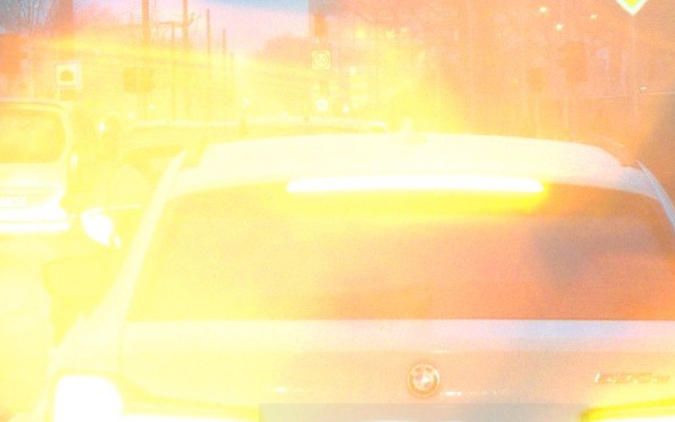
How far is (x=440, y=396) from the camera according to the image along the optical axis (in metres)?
6.12

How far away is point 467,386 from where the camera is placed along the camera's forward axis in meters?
6.13

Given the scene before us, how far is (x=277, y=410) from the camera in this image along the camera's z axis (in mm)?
6113

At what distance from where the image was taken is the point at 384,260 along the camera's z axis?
20.3ft

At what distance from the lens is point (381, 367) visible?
6119mm
